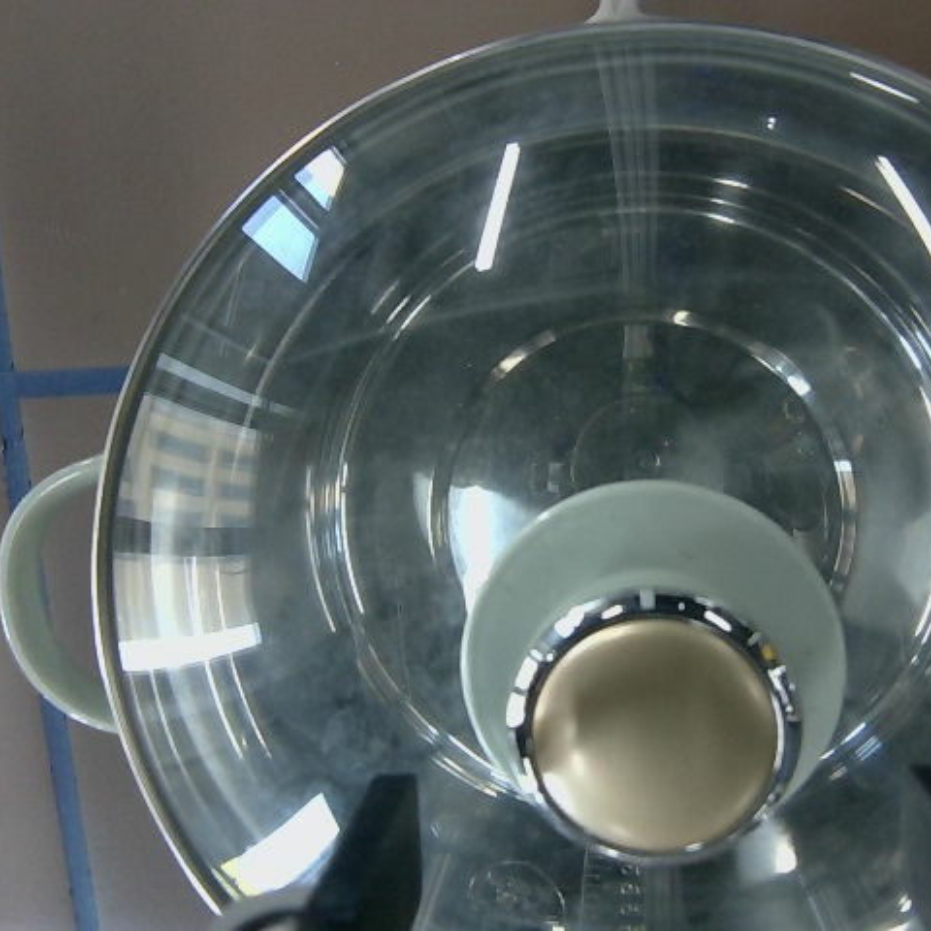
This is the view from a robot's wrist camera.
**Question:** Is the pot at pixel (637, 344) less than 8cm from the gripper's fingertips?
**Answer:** Nope.

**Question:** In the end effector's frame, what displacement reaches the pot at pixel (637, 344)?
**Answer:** Right by 0.3cm, up by 8.5cm, forward by 12.8cm.

